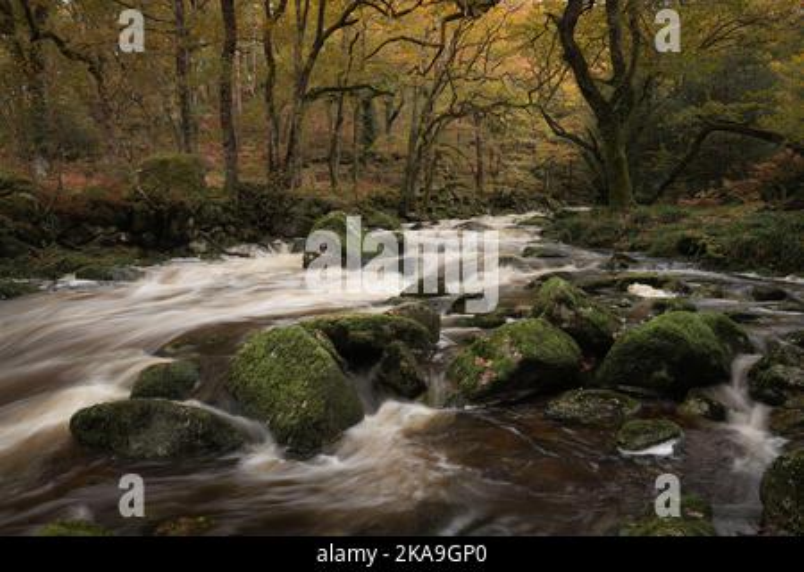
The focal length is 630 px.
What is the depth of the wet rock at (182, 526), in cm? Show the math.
Edge pixels: (154, 528), (213, 525)
Actual size: about 38.6 cm
Size in the image = sqrt((213 - 154)^2 + (528 - 525)^2) = 59 px
Depth = focal length * actual size / size in the image = 630 * 38.6 / 59 = 412.2 cm
